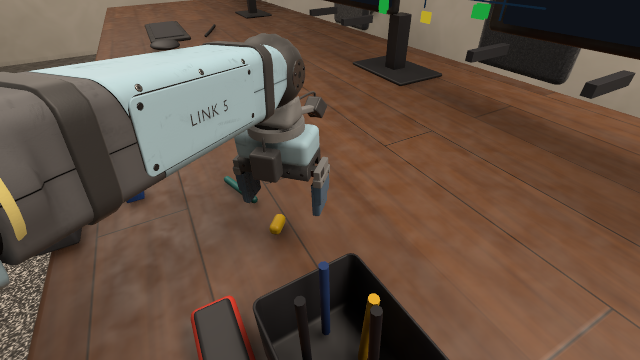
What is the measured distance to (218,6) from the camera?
2555 mm

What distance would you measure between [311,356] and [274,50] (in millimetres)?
294

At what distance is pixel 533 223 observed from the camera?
19.25 inches

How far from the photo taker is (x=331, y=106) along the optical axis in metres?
0.87

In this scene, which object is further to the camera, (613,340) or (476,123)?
(476,123)

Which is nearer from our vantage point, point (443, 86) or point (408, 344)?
point (408, 344)

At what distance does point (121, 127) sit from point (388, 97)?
0.84m

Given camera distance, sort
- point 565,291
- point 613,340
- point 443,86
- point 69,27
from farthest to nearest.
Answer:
point 69,27, point 443,86, point 565,291, point 613,340

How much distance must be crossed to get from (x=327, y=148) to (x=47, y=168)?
58.2 centimetres

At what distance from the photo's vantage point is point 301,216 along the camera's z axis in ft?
1.70

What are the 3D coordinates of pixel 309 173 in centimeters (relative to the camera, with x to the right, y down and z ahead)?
(-1.3, -0.8, 38.1)

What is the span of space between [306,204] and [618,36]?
25.20 inches

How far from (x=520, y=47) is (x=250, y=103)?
183.7 centimetres

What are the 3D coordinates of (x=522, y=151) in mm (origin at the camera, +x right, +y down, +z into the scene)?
(427, -60, 657)

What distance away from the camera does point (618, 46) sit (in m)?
0.58

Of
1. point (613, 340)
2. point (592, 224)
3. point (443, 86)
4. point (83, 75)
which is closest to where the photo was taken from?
point (83, 75)

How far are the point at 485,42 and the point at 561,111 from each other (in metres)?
1.17

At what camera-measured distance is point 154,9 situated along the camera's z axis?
2524 millimetres

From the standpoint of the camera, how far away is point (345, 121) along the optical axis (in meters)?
0.80

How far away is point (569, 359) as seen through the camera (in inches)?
12.96

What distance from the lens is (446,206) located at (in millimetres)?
527

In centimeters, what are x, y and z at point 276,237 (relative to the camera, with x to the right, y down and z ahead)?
(-6.7, 8.9, 48.1)
